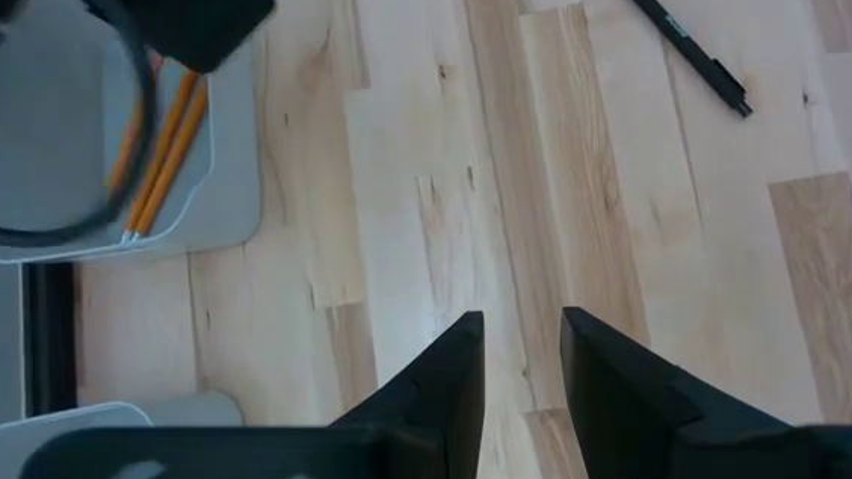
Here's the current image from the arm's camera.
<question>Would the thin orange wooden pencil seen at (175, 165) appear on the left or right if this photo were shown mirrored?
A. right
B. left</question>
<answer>A. right</answer>
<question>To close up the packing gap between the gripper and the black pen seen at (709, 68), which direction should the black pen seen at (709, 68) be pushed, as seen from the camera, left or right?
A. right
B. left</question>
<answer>B. left</answer>
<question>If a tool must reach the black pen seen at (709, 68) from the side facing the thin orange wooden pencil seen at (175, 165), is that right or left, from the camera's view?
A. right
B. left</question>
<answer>B. left</answer>
